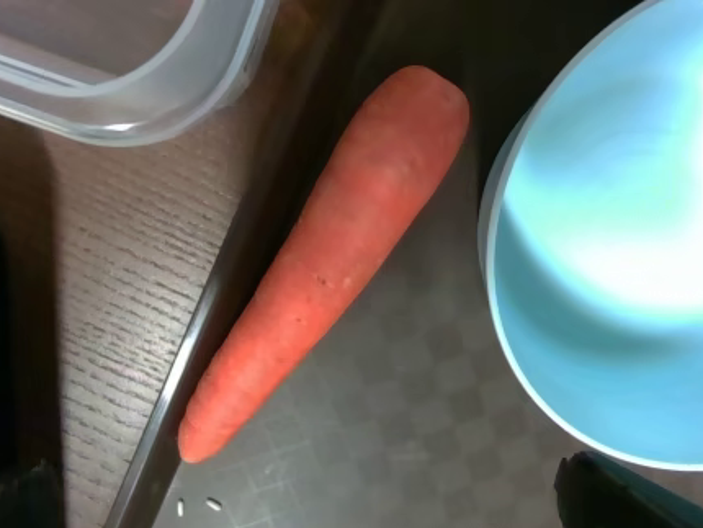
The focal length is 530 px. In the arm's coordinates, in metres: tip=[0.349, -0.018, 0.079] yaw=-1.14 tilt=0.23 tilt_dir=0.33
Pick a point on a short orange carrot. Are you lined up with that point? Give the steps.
Short orange carrot: pixel (322, 268)
Where the gripper would land: (301, 359)
Error right in the image ≈ 0.005 m
Error up in the image ≈ 0.028 m
Image right, in the arm's axes = (cos(yaw), sin(yaw)) = (cos(-1.14), sin(-1.14)) = (0.418, -0.909)
Image up, in the arm's axes = (-sin(yaw), cos(yaw)) = (0.909, 0.418)
Move = error right × image right + error up × image up = 0.005 × (0.418, -0.909) + 0.028 × (0.909, 0.418) = (0.028, 0.007) m
Goal = tip + move = (0.349, -0.018) + (0.028, 0.007) = (0.377, -0.011) m
Distance to move = √(0.028² + 0.007²) = 0.029 m
Lined up (within 0.02 m)? 0.029 ≥ 0.02, so no
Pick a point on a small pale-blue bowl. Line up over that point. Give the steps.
Small pale-blue bowl: pixel (667, 246)
Where the gripper would land: (301, 359)
Error right in the image ≈ 0.117 m
Error up in the image ≈ 0.032 m
Image right, in the arm's axes = (cos(yaw), sin(yaw)) = (cos(-1.14), sin(-1.14)) = (0.418, -0.909)
Image up, in the arm's axes = (-sin(yaw), cos(yaw)) = (0.909, 0.418)
Move = error right × image right + error up × image up = 0.117 × (0.418, -0.909) + 0.032 × (0.909, 0.418) = (0.078, -0.093) m
Goal = tip + move = (0.349, -0.018) + (0.078, -0.093) = (0.427, -0.111) m
Distance to move = √(0.078² + (-0.093)²) = 0.121 m
Already lined up (within 0.02 m)? 0.121 ≥ 0.02, so no
